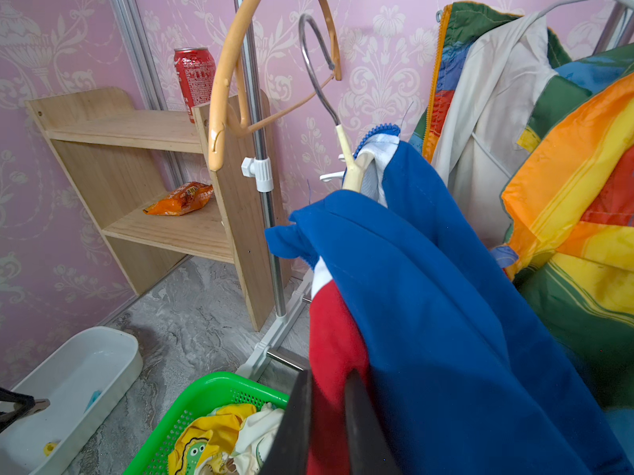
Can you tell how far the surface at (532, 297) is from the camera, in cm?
22.1 centimetres
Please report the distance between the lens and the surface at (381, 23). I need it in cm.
42.7 centimetres
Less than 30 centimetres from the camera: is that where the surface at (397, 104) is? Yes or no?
No
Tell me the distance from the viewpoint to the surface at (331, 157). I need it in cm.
59.1 centimetres
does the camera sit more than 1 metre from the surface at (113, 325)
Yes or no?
No
